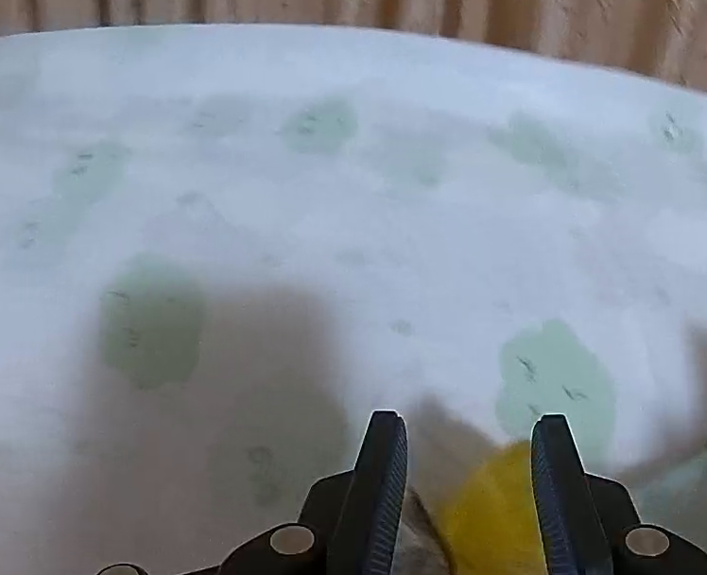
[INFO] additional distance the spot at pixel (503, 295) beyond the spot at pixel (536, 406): 4.1cm
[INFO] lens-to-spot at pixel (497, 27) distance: 78.9cm
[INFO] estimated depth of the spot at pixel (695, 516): 14.1cm
